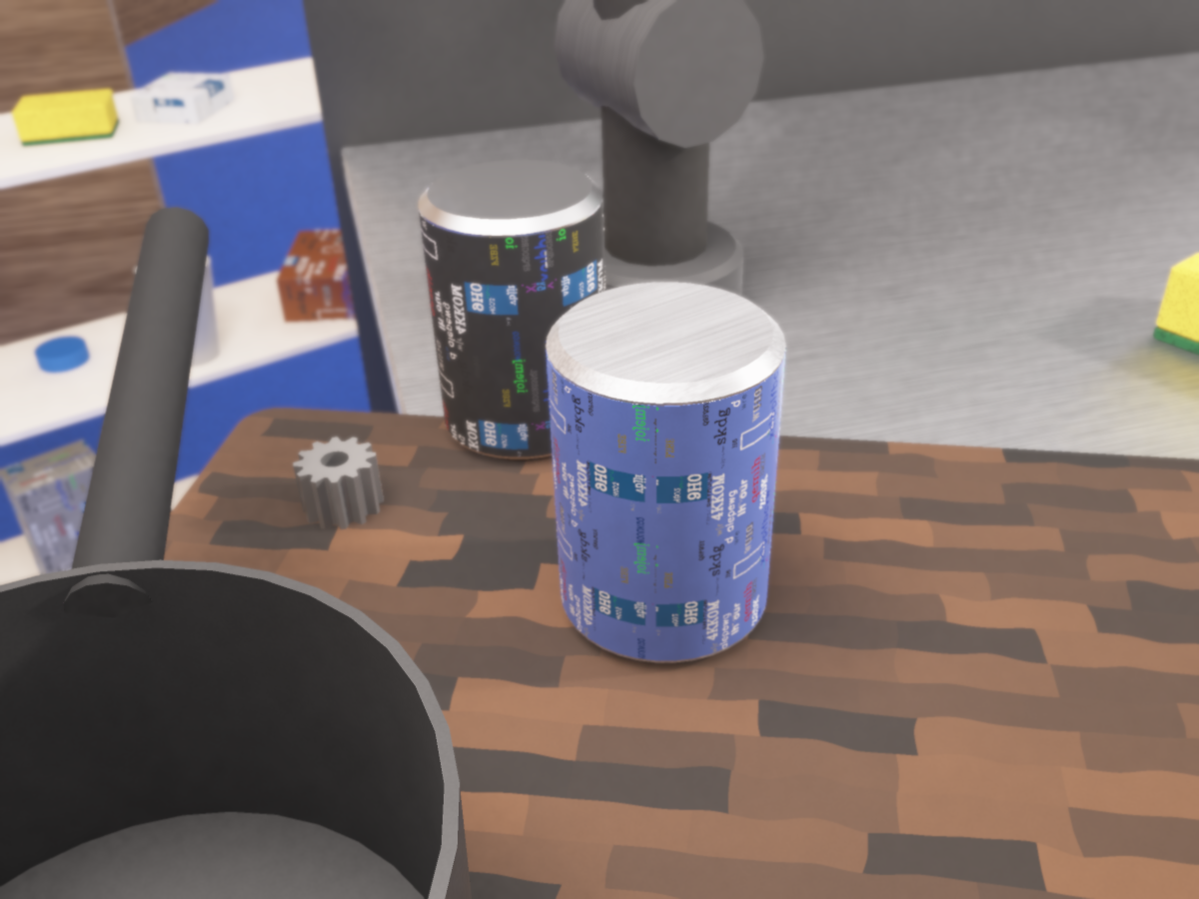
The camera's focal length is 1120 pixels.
As for the point at 589,441 and the can near 506,293, the farther away is the can near 506,293.
As for the point at 436,18 and the gear near 339,482, the farther away is the point at 436,18.
As for the point at 430,232 and the point at 42,562, the farther away is the point at 42,562.
As for the point at 730,113 and the point at 18,734, the farther away is the point at 730,113.
The z-distance from the camera to the point at 618,51 is 49.3 cm.
The gear near 339,482 lies at a distance from the can near 506,293 of about 9.8 cm.
